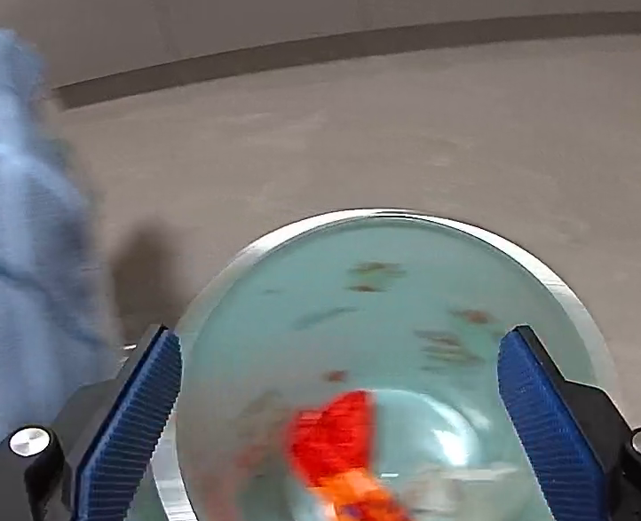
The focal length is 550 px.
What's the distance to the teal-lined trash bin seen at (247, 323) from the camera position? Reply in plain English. Maybe 31.1 cm.
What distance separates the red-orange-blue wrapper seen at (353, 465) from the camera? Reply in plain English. Around 38.3 cm.
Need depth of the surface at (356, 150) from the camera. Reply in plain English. About 100.0 cm.
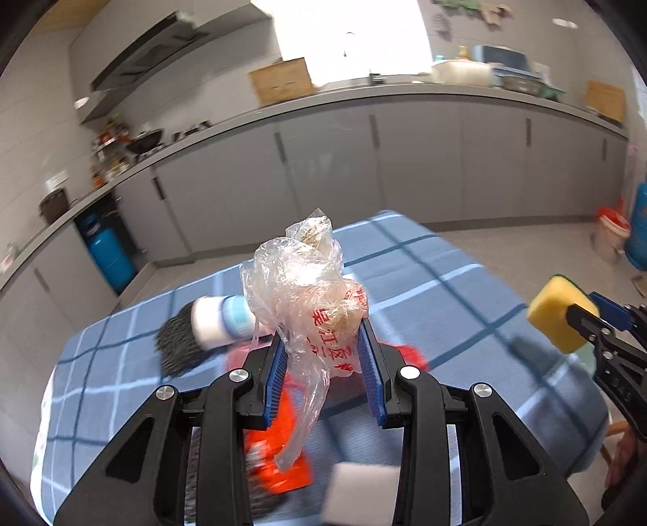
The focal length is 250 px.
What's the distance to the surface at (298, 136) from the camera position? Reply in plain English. Maybe 103.6 cm.
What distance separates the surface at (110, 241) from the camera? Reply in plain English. Around 132.5 cm.
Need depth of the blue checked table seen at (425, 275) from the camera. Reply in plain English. About 34.3 cm.
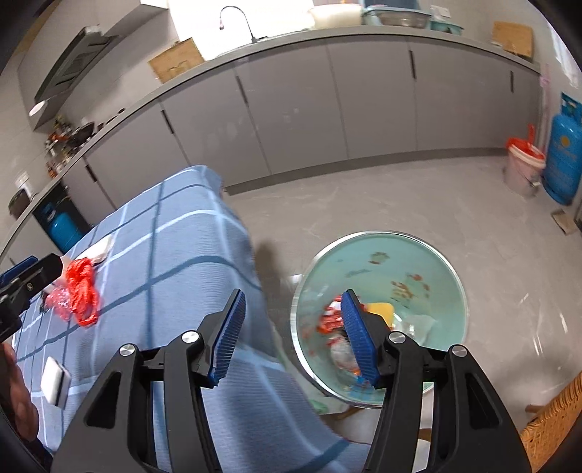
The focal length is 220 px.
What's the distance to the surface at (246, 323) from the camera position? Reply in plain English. Maybe 18.5 cm.
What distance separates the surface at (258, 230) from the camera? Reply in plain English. Around 104.8 cm.
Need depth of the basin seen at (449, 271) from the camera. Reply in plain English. About 23.0 cm.
